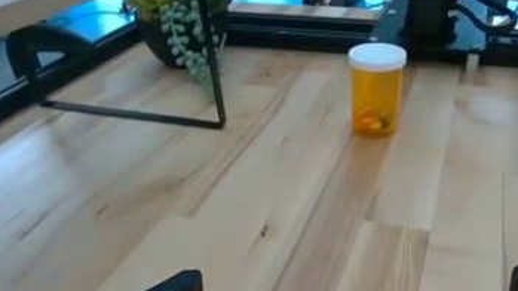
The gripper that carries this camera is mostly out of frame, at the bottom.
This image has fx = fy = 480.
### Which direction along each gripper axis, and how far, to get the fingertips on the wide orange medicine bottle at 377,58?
Using the gripper's own axes, the move from the fingertips to the wide orange medicine bottle at 377,58 is 1.6 in right, 1.4 in up and 11.5 in forward.

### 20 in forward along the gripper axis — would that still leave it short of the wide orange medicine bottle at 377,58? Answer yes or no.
No

